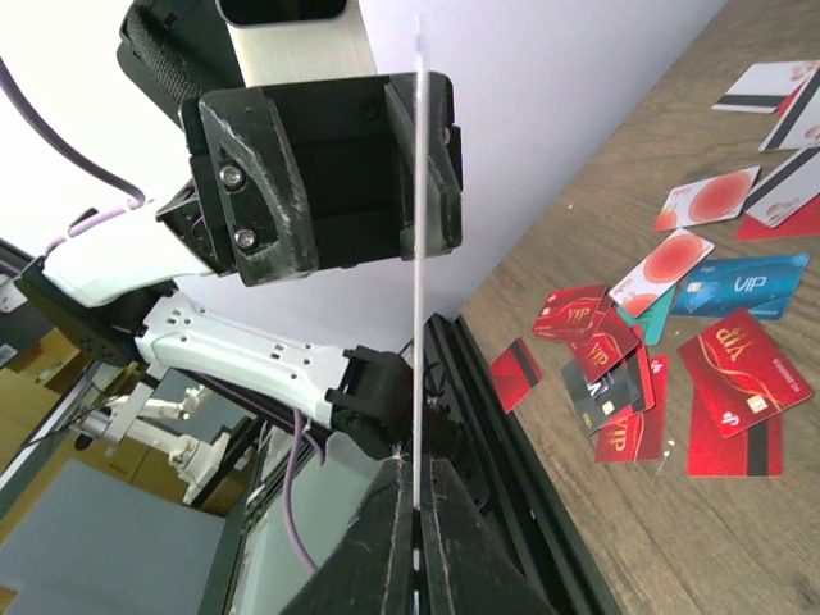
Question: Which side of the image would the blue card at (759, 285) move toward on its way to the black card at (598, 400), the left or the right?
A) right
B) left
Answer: B) left

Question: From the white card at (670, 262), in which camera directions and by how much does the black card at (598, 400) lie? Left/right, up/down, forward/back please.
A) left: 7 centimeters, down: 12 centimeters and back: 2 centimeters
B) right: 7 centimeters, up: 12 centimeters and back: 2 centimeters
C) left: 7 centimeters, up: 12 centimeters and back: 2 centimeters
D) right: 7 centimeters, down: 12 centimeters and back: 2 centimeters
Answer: A) left: 7 centimeters, down: 12 centimeters and back: 2 centimeters

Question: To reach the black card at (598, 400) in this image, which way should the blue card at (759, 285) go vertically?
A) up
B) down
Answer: B) down

